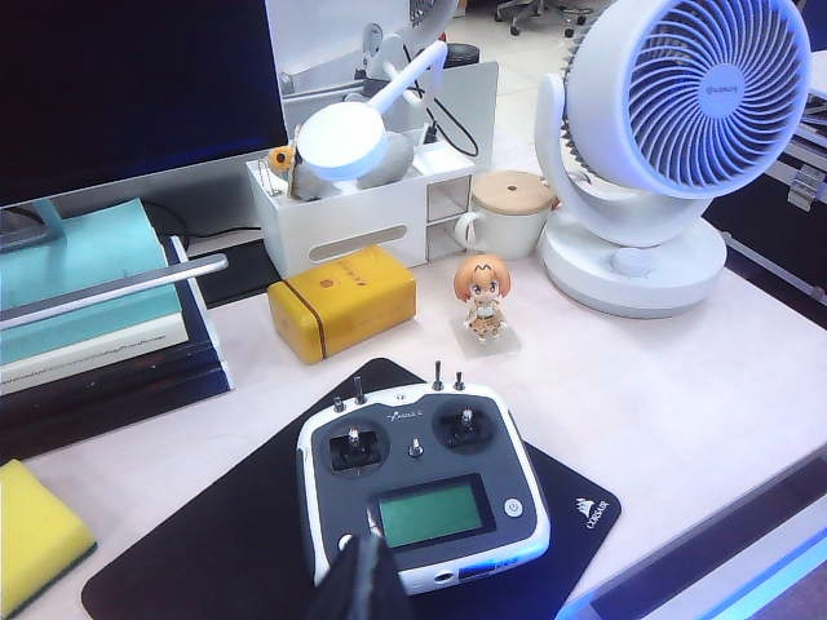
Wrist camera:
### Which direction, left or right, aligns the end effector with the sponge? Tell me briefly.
The sponge? left.

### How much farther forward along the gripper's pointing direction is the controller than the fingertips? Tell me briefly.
It's 26.3 centimetres.

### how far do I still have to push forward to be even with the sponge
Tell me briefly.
The sponge: 22.1 centimetres.

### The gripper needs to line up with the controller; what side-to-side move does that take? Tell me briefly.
0.4 centimetres right, more or less.

